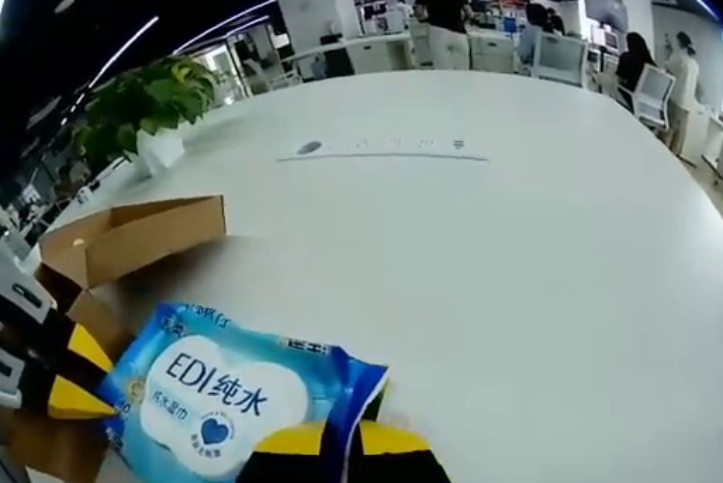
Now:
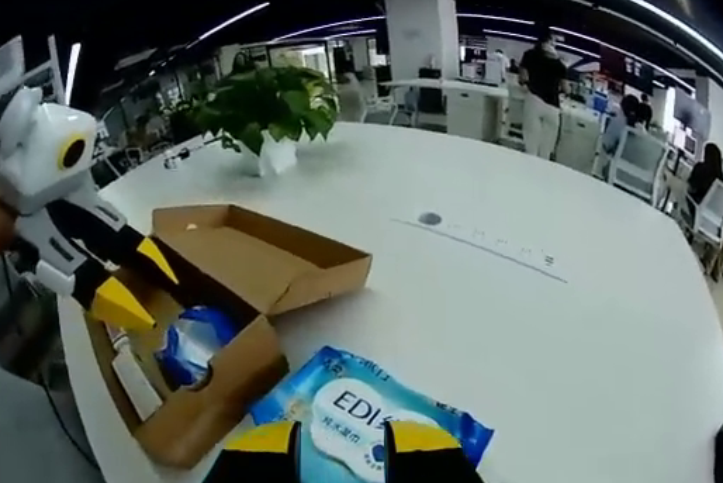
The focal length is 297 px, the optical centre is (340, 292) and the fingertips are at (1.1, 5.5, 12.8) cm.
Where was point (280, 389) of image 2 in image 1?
[117, 369]
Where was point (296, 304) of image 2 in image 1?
[125, 270]
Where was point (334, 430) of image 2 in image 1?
[162, 407]
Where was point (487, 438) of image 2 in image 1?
[375, 380]
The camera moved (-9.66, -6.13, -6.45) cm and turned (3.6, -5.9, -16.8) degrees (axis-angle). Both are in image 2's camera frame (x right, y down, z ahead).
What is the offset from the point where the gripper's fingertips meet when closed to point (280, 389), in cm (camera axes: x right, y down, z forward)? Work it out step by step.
In image 1: (117, 369)
Lens distortion: too large to triangulate
Estimated depth ≈ 23.3 cm
Right of the camera ≈ -5.0 cm
Down from the camera ≈ 8.0 cm
From the fingertips = (right, down, depth) − fingertips = (-5.0, 8.0, 23.3) − (1.1, 5.5, 12.8) = (-6.1, 2.5, 10.5) cm
Between the fingers? no
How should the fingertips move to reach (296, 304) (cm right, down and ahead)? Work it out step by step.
In image 1: (125, 270)
Lens distortion: too large to triangulate
Estimated depth ≈ 25.9 cm
Right of the camera = (x − centre x) × depth / focal length = (296 − 340) × 25.9 / 297 = -3.8 cm
Down from the camera = (y − centre y) × depth / focal length = (304 − 292) × 25.9 / 297 = 1.0 cm
From the fingertips = (right, down, depth) − fingertips = (-3.8, 1.0, 25.9) − (1.1, 5.5, 12.8) = (-4.9, -4.5, 13.1) cm
Between the fingers? no
